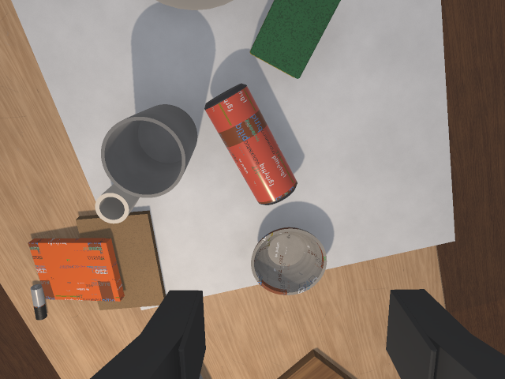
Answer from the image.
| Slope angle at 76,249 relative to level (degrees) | 10° |
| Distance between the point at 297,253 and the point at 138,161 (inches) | 9.4 inches |
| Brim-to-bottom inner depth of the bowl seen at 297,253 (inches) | 1.3 inches |
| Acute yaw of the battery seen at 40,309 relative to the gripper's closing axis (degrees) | 86° |
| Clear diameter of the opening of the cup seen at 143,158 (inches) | 2.8 inches |
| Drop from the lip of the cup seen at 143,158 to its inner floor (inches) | 4.1 inches |
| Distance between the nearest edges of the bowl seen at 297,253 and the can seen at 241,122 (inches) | 1.5 inches |
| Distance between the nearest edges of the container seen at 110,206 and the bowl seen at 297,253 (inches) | 6.1 inches |
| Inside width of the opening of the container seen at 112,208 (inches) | 1.1 inches |
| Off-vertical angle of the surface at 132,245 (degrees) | 90° |
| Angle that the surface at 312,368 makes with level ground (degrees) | 0° |
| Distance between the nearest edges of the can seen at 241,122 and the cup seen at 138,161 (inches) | 0.9 inches |
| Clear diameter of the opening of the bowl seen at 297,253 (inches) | 3.5 inches |
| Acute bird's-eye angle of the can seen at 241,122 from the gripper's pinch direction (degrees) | 63° |
